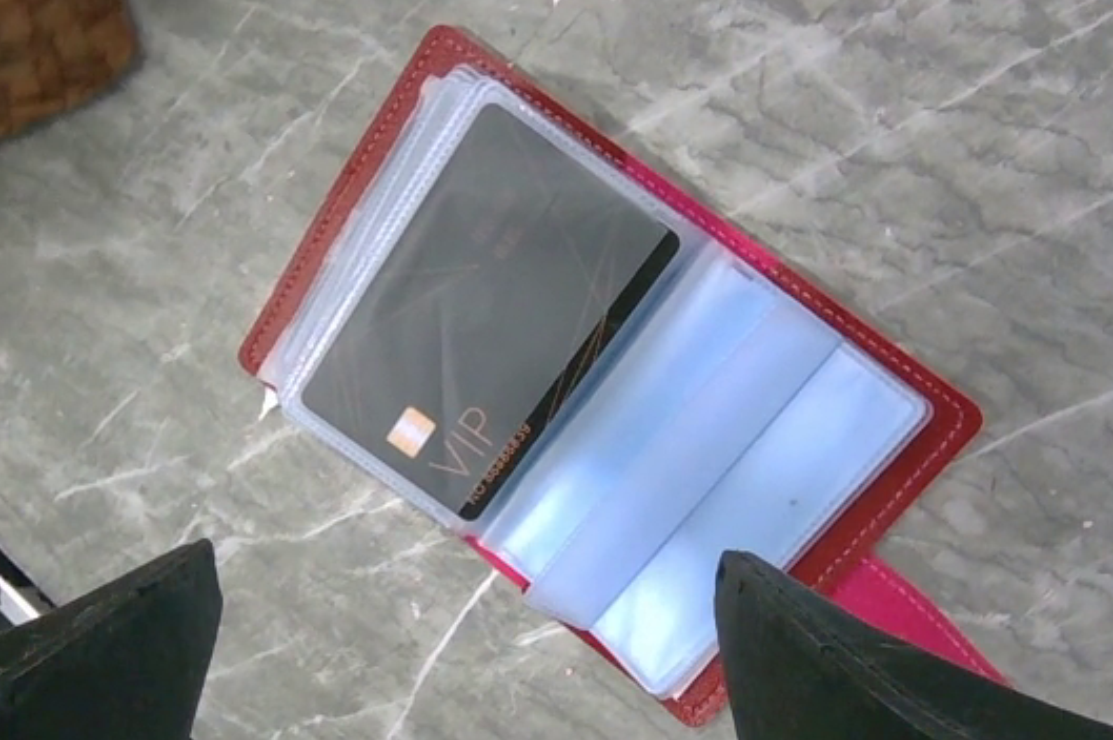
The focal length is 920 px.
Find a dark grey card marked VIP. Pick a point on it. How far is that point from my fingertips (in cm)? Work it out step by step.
Where the fingertips would meet: pixel (460, 568), depth ≈ 14.9 cm
Dark grey card marked VIP: pixel (493, 312), depth ≈ 21.3 cm
Forward = object depth − fingertip depth = 21.3 − 14.9 = 6.4 cm
Right of the fingertips ≈ 0.5 cm
Down from the fingertips ≈ -5.2 cm
Straight-line distance = √(forward² + right² + down²) = √(6.4² + 0.5² + (-5.2)²) = 8.3 cm
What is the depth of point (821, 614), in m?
0.11
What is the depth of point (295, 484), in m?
0.26
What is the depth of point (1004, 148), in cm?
19.6
